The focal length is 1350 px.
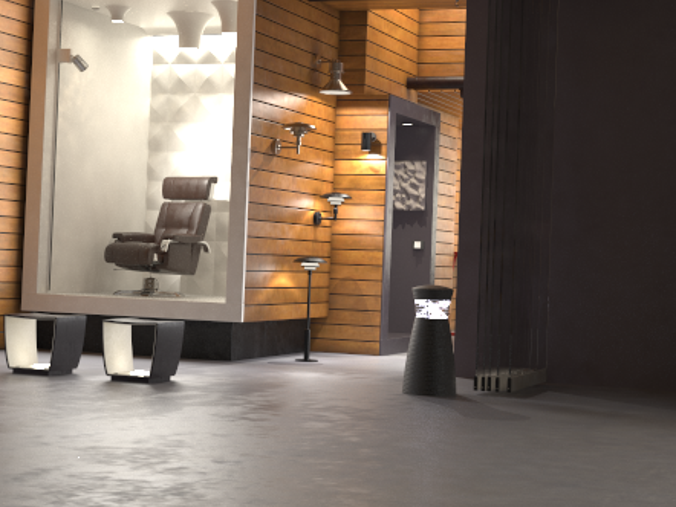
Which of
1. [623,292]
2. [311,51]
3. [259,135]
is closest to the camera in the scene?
[623,292]

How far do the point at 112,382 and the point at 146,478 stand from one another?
3736 mm

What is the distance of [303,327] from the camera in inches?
475

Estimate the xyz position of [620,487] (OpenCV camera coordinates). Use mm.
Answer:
(1083, 900, 5167)

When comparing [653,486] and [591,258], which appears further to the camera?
[591,258]

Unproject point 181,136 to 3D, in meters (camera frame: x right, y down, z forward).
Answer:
(-1.45, -1.09, 12.65)

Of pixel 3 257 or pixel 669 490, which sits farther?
pixel 3 257

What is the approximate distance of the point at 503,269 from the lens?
8707 mm

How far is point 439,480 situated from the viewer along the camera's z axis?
5229mm

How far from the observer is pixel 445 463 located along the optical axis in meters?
5.67

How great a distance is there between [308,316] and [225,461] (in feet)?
18.2

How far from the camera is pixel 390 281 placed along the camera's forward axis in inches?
523

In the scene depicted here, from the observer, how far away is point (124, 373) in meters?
8.91

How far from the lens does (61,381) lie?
8728mm

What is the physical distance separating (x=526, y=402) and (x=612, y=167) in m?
2.16

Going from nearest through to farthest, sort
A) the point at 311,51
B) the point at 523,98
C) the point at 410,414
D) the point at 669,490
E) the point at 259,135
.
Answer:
the point at 669,490
the point at 410,414
the point at 523,98
the point at 259,135
the point at 311,51

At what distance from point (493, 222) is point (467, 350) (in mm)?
1508

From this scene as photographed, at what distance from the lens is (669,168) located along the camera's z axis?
9439mm

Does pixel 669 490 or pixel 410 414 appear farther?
pixel 410 414

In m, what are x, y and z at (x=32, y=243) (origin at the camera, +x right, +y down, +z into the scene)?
(-2.50, -0.08, 11.27)

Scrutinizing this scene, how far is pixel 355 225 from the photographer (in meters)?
12.0

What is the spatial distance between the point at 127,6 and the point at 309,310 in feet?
9.98

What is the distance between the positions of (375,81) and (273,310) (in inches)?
99.1
